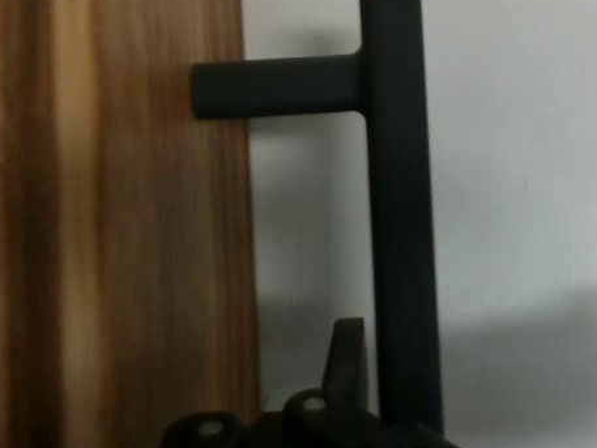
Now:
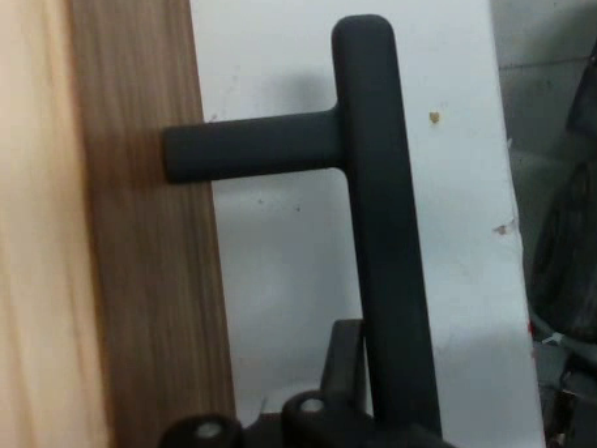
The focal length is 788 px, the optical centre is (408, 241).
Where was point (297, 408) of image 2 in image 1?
on the gripper
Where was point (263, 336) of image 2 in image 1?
out of view
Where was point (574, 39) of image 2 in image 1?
out of view
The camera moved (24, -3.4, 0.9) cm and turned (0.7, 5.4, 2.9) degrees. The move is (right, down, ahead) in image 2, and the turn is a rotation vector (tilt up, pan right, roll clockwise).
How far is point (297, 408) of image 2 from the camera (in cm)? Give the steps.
Same point in image 1: it moves with the camera, so can't triangulate
Depth by eye ~ 13.6 cm
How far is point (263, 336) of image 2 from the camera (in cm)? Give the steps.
Same point in image 1: out of view, so can't triangulate
Depth by eye ~ 23.3 cm
